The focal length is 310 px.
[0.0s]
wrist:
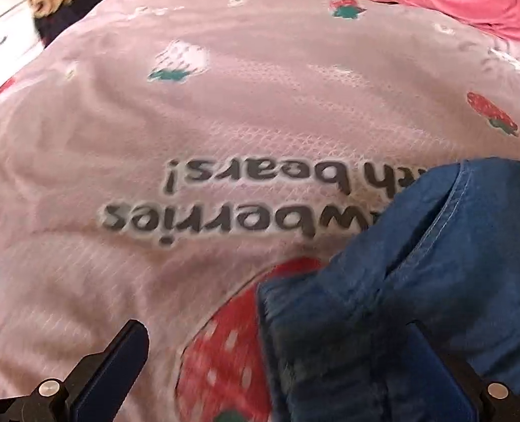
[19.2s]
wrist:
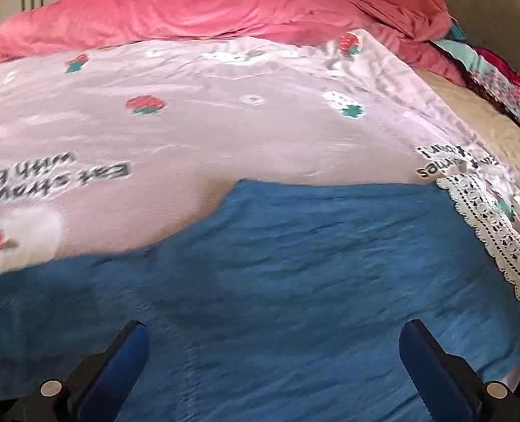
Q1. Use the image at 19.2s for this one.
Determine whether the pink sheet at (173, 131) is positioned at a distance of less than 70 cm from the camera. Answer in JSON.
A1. {"estimate": true}

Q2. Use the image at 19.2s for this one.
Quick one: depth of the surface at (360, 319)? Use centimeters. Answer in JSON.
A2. {"estimate_cm": 18.5}

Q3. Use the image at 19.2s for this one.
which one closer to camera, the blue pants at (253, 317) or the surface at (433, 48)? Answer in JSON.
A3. {"estimate": "blue pants at (253, 317)"}

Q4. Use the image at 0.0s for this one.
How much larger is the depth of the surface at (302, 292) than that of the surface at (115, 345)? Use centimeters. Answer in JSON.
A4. {"estimate_cm": 2.7}

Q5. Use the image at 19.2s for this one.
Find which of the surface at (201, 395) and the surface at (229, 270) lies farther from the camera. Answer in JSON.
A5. {"estimate": "surface at (229, 270)"}

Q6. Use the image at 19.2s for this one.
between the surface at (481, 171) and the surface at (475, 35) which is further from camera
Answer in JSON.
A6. {"estimate": "surface at (475, 35)"}

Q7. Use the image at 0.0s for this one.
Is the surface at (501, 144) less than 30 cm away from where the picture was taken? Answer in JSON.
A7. {"estimate": true}

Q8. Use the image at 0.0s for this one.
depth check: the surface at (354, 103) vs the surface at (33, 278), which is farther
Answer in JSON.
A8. {"estimate": "surface at (354, 103)"}

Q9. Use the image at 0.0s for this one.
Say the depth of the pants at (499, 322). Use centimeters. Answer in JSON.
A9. {"estimate_cm": 9.9}

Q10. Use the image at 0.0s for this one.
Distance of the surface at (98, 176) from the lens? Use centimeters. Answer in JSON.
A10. {"estimate_cm": 17.6}

